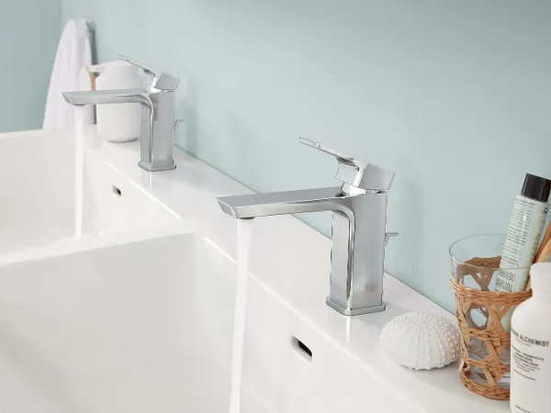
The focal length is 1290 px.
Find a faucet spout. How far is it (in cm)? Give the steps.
Location: (282, 203)
Endpoints: (220, 207), (342, 199)
Span in the image = √((342 - 220)² + (207 - 199)²) = 122 px
Actual span ≈ 11.1 cm
Depth = focal length · actual span / span in the image = 1290 · 11.1 / 122 = 117.4 cm
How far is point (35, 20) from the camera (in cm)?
222.7
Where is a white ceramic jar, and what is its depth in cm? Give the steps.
Location: (118, 113)
Endpoints: (117, 61), (120, 141)
Span in the image = √((120 - 117)² + (141 - 61)²) = 80 px
Actual span ≈ 11.1 cm
Depth = focal length · actual span / span in the image = 1290 · 11.1 / 80 = 179.0 cm
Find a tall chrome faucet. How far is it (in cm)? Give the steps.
Location: (346, 228)
Endpoints: (300, 138), (385, 306)
Span in the image = √((385 - 300)² + (306 - 138)²) = 188 px
Actual span ≈ 18.0 cm
Depth = focal length · actual span / span in the image = 1290 · 18.0 / 188 = 123.5 cm
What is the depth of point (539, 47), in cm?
110.0
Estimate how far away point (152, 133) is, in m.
1.63
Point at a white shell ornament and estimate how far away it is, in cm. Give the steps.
Location: (421, 340)
Endpoints: (381, 336), (460, 344)
Span in the image = √((460 - 381)² + (344 - 336)²) = 79 px
Actual span ≈ 7.0 cm
Depth = focal length · actual span / span in the image = 1290 · 7.0 / 79 = 114.3 cm
